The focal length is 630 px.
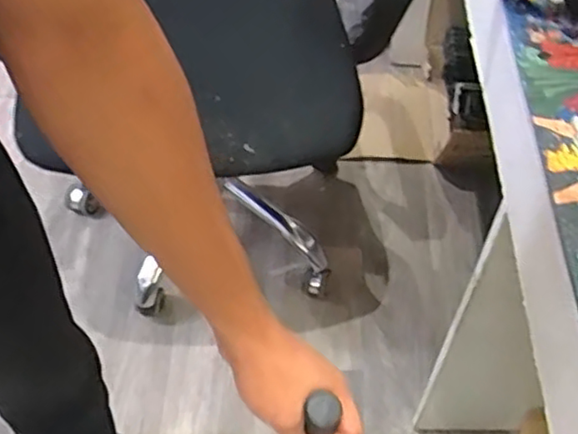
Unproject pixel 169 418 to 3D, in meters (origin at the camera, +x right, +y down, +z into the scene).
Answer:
(-0.211, 0.364, 1.190)

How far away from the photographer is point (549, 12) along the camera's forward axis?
1.906 ft

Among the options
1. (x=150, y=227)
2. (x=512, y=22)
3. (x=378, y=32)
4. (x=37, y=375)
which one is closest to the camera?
(x=150, y=227)

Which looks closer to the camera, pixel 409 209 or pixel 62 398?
pixel 62 398

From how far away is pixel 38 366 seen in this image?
0.71 m

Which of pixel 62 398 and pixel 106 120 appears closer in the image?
pixel 106 120

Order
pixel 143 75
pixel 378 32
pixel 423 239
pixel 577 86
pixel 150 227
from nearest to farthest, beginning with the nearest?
pixel 143 75, pixel 150 227, pixel 577 86, pixel 378 32, pixel 423 239

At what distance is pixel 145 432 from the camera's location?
3.835 ft

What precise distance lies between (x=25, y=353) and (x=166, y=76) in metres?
0.43

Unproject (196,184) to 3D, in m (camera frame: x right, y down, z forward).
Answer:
(-0.060, -0.022, 0.429)

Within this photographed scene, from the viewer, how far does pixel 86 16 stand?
353mm

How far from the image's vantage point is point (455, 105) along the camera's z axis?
1.45 metres

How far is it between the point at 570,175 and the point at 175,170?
0.30 metres

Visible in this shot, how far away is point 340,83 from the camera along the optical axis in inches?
36.66

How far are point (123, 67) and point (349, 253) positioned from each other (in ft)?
3.27

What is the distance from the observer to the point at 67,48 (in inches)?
14.28

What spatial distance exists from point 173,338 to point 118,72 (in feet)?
3.06

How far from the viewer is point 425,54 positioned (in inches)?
61.76

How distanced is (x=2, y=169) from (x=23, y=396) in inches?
11.93

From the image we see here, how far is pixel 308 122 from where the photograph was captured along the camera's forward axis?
916mm

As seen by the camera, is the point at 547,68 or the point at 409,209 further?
the point at 409,209

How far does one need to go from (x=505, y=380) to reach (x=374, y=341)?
317 mm

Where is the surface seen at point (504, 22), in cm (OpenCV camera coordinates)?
(21.3, -19.2, 59.9)
